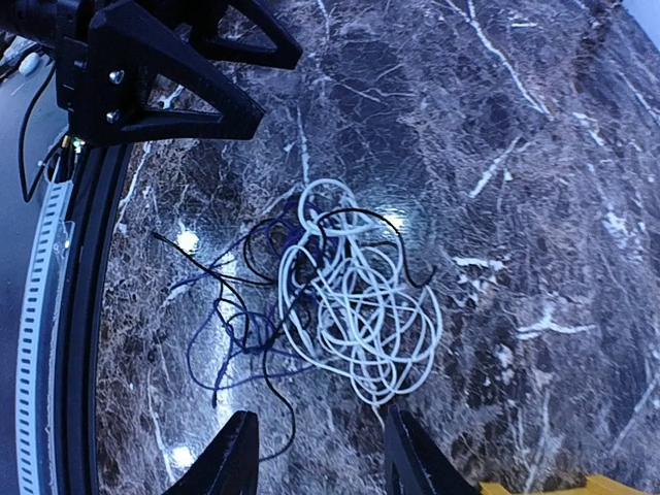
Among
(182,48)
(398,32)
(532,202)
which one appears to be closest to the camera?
(182,48)

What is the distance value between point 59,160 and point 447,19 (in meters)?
0.499

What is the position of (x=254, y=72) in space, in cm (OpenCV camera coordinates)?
(-7.0, -18.6, 33.8)

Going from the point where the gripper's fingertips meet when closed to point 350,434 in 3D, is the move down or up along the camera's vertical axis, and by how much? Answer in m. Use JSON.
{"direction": "down", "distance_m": 0.074}

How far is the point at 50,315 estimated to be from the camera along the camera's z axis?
0.276 meters

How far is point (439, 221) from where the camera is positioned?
0.844 ft

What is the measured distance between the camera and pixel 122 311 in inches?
10.62

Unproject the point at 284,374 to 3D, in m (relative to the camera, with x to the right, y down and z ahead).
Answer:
(-0.025, 0.089, 0.236)

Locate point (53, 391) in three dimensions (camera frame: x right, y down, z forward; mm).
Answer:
(-254, 136, 251)

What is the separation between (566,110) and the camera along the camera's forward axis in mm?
275

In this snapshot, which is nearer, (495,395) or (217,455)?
(217,455)

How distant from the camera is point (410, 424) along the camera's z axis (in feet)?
0.270

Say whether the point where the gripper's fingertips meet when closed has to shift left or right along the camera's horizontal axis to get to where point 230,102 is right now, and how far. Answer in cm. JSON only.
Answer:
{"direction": "left", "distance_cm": 3.7}

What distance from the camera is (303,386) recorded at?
0.232 meters

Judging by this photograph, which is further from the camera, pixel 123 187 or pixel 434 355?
pixel 123 187

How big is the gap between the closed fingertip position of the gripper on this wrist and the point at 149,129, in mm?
138

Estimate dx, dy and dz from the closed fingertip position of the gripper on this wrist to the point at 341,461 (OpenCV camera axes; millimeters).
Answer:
(14, 93, 117)

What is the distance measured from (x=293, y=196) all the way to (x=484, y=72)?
23.2 cm

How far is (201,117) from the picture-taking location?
0.141 metres

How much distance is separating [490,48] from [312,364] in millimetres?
360

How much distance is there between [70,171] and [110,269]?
0.156 m

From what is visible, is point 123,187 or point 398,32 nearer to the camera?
point 123,187

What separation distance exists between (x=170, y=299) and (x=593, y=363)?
33.7 cm

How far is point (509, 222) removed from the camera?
0.816 ft

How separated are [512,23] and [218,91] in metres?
0.396

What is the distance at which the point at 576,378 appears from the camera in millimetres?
202

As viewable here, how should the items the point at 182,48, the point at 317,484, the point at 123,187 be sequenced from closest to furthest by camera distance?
the point at 182,48
the point at 317,484
the point at 123,187
